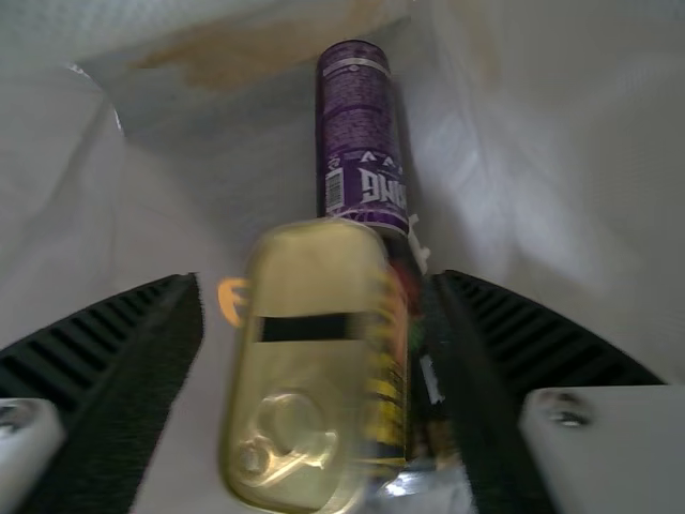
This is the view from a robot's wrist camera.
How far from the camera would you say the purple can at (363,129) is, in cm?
25.4 centimeters
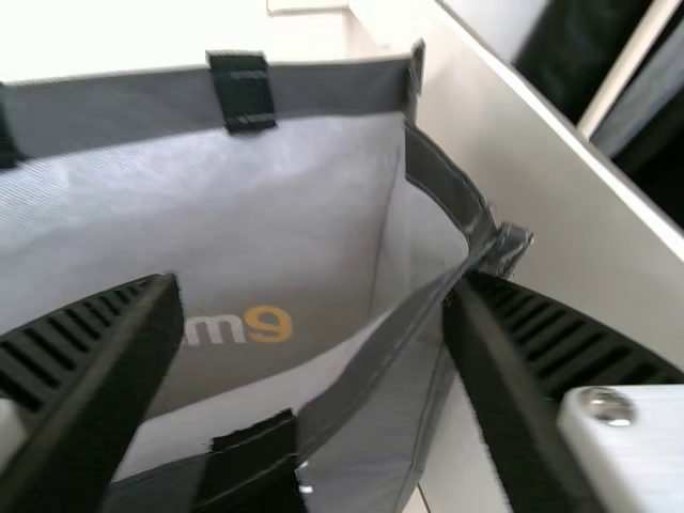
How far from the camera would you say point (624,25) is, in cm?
52.9 centimeters
